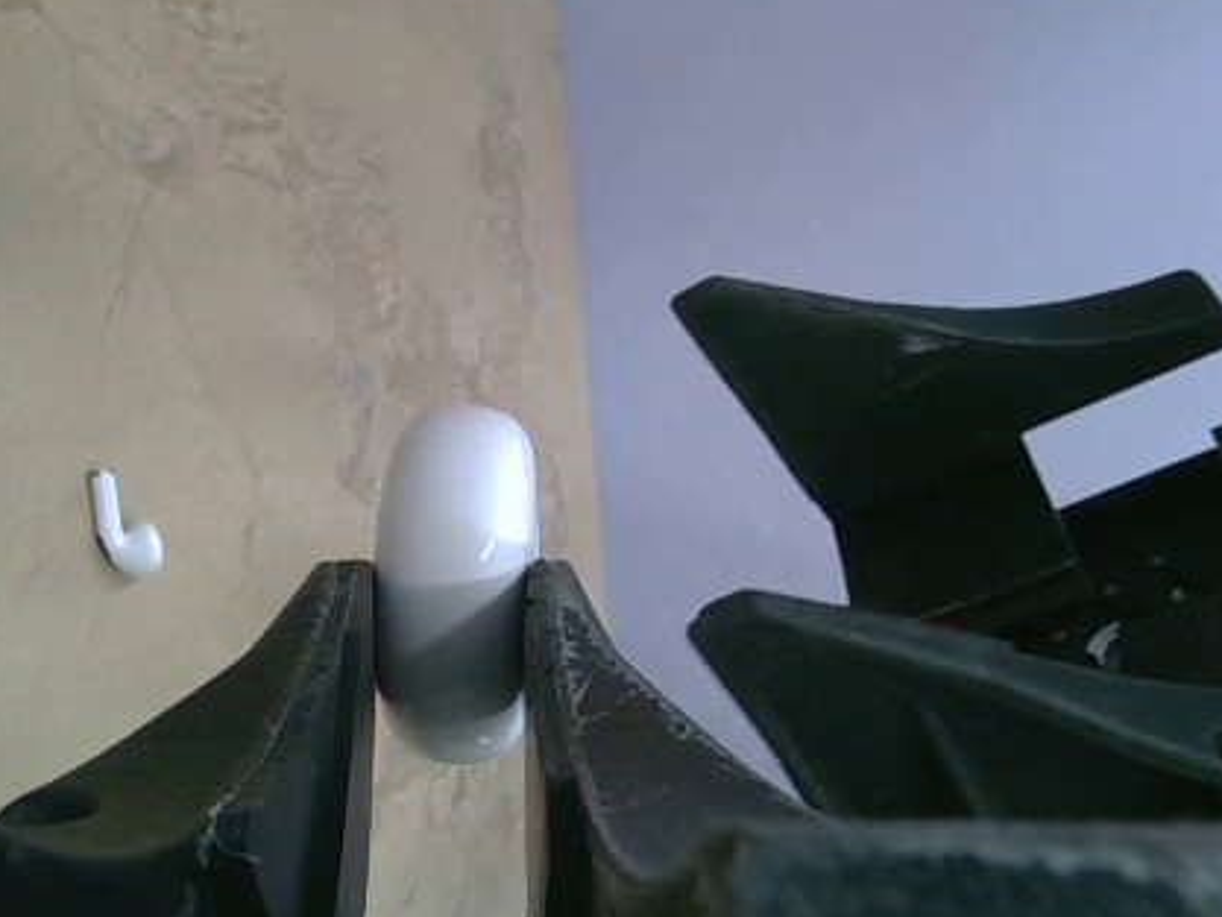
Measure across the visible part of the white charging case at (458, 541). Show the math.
Physical size ≈ 4.6 cm
Edges: (458, 405), (458, 763)
Size in pixels = 763 - 405 = 358 px
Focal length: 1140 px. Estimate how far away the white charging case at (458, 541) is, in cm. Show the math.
Depth = focal length · physical size / size in pixels = 1140 · 4.6 / 358 = 14.6 cm
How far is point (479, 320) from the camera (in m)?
0.60
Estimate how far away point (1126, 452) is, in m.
0.70
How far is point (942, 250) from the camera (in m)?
0.74
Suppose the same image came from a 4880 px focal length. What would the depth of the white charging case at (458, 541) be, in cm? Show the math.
Depth = focal length · physical size / size in pixels = 4880 · 4.6 / 358 = 62.7 cm
